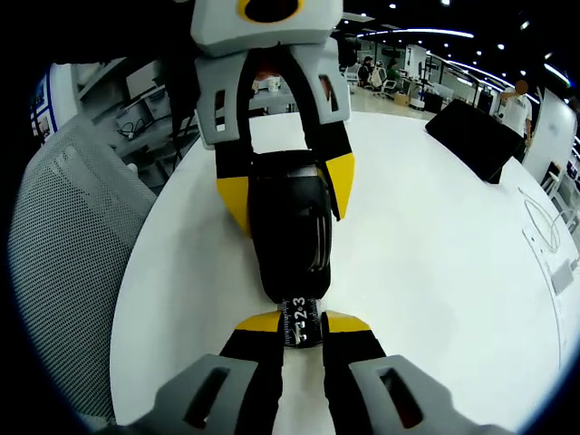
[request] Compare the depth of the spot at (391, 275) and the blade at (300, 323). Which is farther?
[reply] The spot at (391, 275) is more distant.
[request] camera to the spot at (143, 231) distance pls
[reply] Approximately 0.187 meters.
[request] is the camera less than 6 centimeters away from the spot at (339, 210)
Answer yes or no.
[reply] no
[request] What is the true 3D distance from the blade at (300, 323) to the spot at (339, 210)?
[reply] About 0.080 meters apart.
